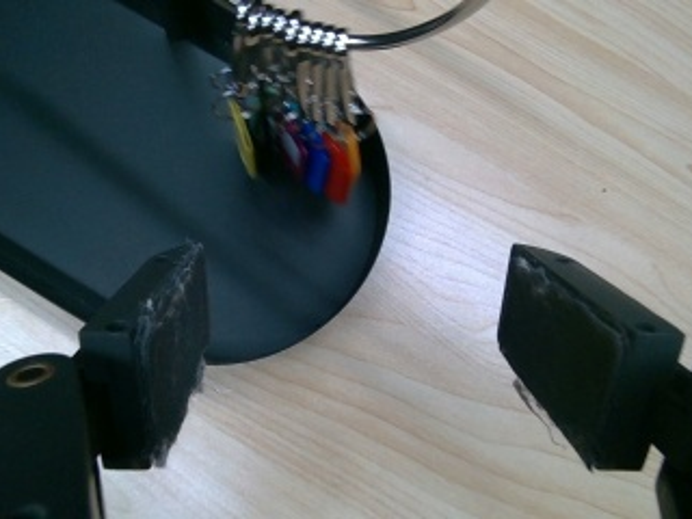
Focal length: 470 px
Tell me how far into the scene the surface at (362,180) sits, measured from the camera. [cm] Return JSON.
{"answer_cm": 23.5}
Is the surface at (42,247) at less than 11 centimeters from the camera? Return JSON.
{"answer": false}
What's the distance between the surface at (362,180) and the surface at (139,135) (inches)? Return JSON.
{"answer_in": 4.5}
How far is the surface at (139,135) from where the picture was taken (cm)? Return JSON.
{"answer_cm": 22.7}
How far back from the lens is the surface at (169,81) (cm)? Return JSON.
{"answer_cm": 23.5}
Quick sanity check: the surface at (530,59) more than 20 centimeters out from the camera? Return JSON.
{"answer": true}
